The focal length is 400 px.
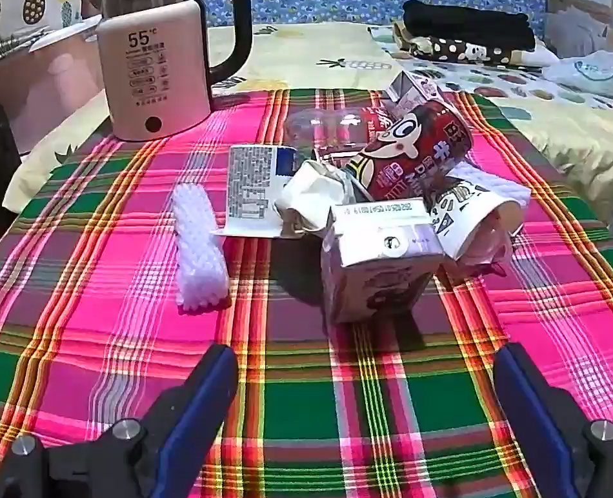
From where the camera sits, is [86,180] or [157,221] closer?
[157,221]

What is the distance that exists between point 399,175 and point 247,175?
0.096m

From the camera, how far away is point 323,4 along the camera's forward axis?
1270 millimetres

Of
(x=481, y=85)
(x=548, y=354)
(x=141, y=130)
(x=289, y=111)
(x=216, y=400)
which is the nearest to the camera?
(x=216, y=400)

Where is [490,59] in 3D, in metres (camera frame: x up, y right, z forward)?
(0.583, 0.540, 1.017)

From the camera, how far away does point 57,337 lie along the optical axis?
22.3 cm

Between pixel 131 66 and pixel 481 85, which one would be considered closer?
pixel 131 66

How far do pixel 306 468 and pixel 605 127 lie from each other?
3.039 ft

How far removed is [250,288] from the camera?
0.258m

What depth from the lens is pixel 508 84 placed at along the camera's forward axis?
86.4 cm

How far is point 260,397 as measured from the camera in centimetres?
19.5

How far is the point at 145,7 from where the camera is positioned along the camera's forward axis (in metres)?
0.360

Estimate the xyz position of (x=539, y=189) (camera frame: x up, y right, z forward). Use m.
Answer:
(0.059, 0.226, 0.339)

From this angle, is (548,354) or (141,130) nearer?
(548,354)

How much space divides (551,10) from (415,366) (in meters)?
1.611

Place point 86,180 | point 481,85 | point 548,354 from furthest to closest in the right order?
1. point 481,85
2. point 86,180
3. point 548,354

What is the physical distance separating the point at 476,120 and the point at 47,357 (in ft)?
1.719

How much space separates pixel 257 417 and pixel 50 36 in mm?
1030

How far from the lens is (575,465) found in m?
0.056

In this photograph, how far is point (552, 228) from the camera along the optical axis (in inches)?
11.46

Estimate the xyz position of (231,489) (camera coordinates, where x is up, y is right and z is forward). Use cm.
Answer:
(-10.8, -3.8, 15.5)

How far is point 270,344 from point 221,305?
4.5 centimetres

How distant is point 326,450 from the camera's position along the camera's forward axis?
0.169 m
